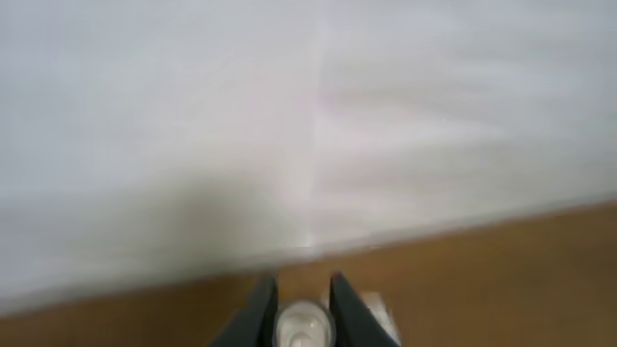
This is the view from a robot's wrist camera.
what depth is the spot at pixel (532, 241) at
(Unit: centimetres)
about 57.0 cm
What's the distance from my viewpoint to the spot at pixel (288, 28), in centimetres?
about 28.6 cm
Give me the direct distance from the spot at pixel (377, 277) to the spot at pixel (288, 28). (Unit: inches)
about 15.8 in
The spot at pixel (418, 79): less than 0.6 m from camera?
yes
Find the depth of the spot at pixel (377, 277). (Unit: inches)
about 20.2 in
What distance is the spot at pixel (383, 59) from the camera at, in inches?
about 12.9 in
